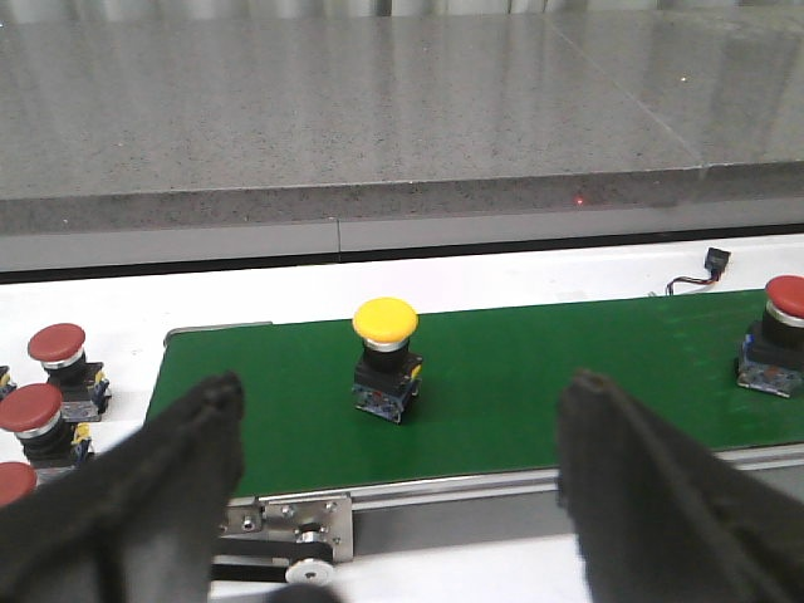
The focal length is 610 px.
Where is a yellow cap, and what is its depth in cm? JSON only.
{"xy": [383, 319], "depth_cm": 36.2}
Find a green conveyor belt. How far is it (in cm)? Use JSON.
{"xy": [498, 364], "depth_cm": 43.3}
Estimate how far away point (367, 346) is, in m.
0.367
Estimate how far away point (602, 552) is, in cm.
9.4
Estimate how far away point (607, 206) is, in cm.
64.5
